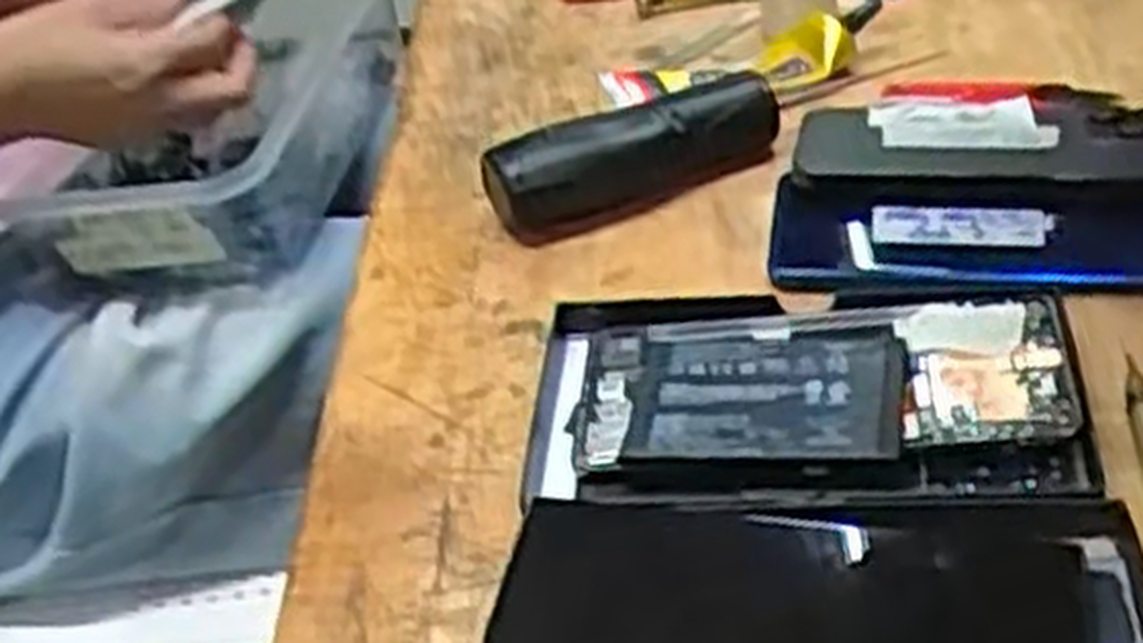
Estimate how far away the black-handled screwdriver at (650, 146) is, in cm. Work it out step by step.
Opposite edges: (487, 200), (780, 103)
Physical span parallel to the image plane ~ 12.8 cm
Span in the image = sqrt((780 - 487)**2 + (200 - 103)**2) = 309 px
Focal length ~ 1550 px
Distance = focal length * physical span / span in the image = 1550 * 12.8 / 309 = 64.2 cm
